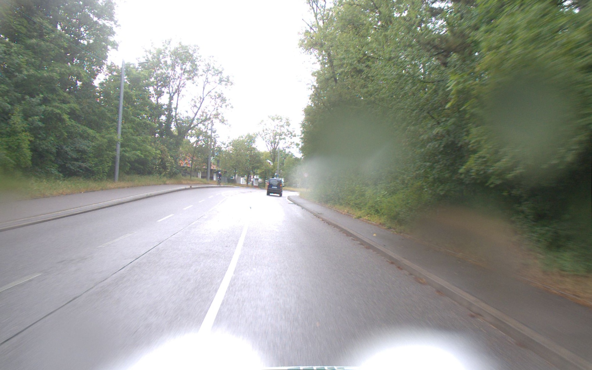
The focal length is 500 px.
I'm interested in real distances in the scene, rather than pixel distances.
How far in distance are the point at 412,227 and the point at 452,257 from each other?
4.65m

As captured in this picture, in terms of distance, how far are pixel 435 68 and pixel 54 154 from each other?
2609 cm

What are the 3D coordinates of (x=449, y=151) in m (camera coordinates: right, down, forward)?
(3.69, -0.73, 12.33)

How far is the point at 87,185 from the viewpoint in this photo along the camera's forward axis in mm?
28201

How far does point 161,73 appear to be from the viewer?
56.8 m

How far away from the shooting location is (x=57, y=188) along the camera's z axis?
24.4 metres

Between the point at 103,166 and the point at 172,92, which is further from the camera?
the point at 172,92

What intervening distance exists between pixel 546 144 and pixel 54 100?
29.4 meters

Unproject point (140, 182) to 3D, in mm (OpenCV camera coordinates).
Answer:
(-12780, 72, 39712)

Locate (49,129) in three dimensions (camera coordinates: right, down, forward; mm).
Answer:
(-14602, -2921, 28952)

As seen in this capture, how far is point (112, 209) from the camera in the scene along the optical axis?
64.8 feet

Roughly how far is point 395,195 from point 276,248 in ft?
24.6

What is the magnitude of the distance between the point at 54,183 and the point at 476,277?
23.5 m

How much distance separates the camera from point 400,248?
10.7m

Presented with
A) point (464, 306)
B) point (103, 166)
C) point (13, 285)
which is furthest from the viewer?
point (103, 166)

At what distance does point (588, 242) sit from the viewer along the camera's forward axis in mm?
7758

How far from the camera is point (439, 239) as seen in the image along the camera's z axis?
11991mm

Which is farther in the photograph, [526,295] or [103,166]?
[103,166]

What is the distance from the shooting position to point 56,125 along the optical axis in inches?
1051

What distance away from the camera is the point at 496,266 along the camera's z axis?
28.2 feet

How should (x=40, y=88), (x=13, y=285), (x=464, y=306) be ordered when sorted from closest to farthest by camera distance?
(x=464, y=306) → (x=13, y=285) → (x=40, y=88)

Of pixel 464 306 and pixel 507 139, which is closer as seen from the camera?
pixel 464 306

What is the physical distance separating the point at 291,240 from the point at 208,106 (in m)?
54.7
